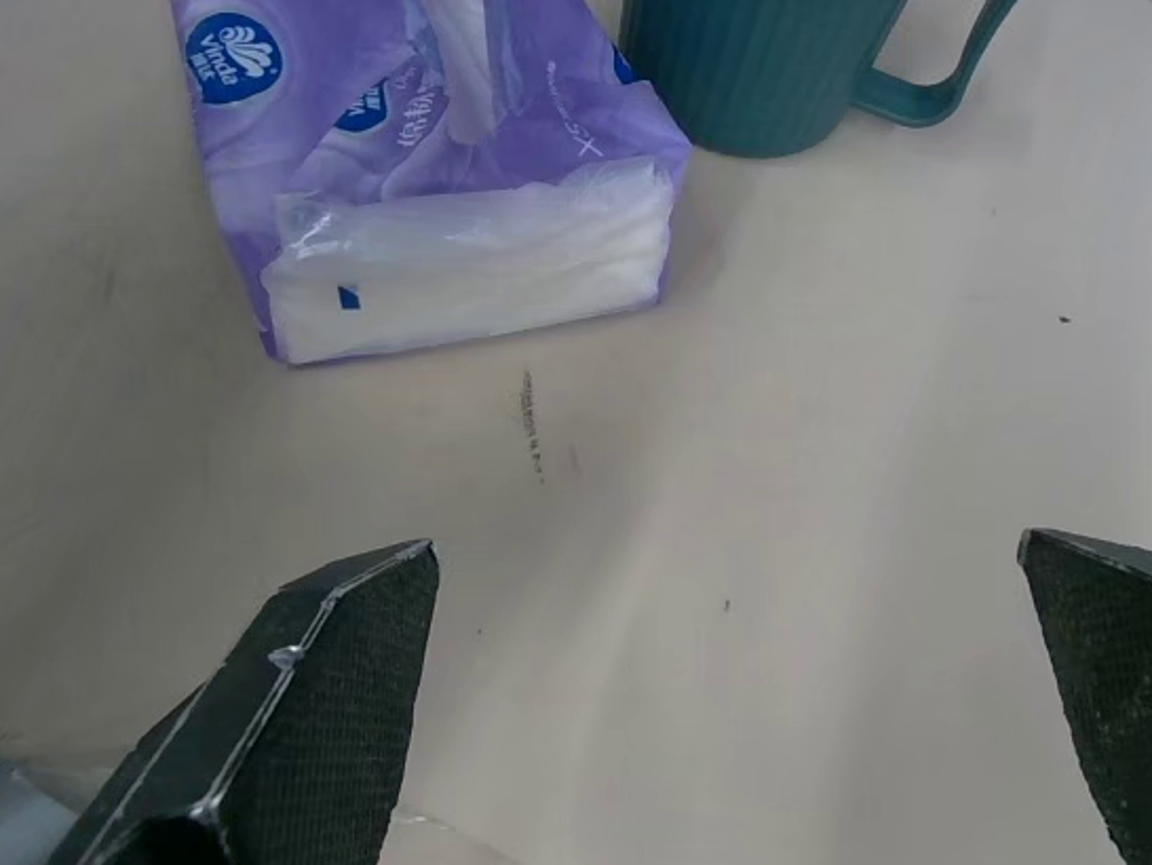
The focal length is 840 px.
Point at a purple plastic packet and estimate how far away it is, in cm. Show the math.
Position in the image: (355, 91)
Edges: (206, 172), (655, 93)
Size in pixels = √((655 - 206)² + (172 - 93)²) = 456 px
Actual size ≈ 9.9 cm
Depth = focal length × actual size / size in pixels = 840 × 9.9 / 456 = 18.2 cm
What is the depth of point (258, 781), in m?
0.06
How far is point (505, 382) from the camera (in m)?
0.20
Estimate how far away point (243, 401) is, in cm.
19.0
